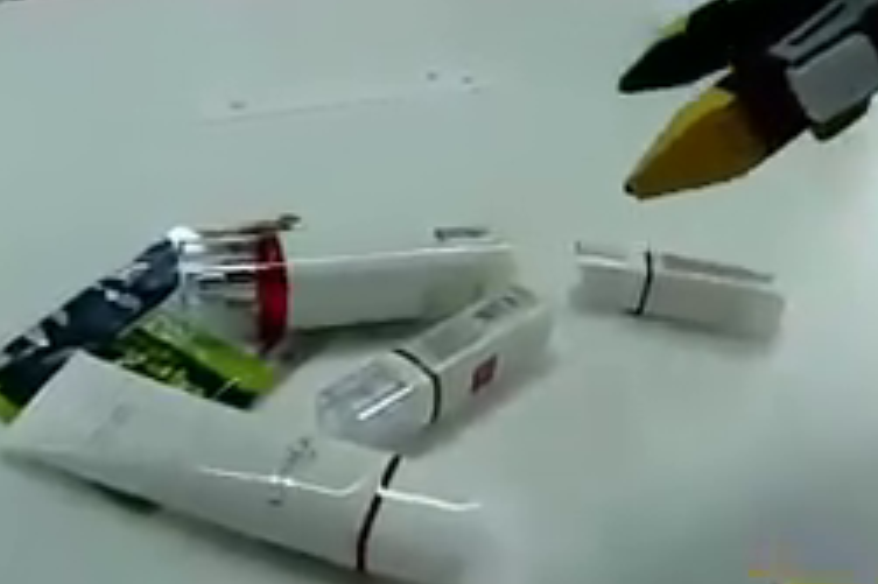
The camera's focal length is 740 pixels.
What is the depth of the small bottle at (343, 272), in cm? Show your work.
Actual size ≈ 15.7 cm
Edges: (187, 297), (508, 246)
Apparent size = sqrt((508 - 187)^2 + (297 - 246)^2) = 325 px
Depth = focal length * actual size / apparent size = 740 * 15.7 / 325 = 35.7 cm
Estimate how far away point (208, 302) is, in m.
0.336
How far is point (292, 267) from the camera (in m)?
0.333
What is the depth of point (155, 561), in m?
0.240
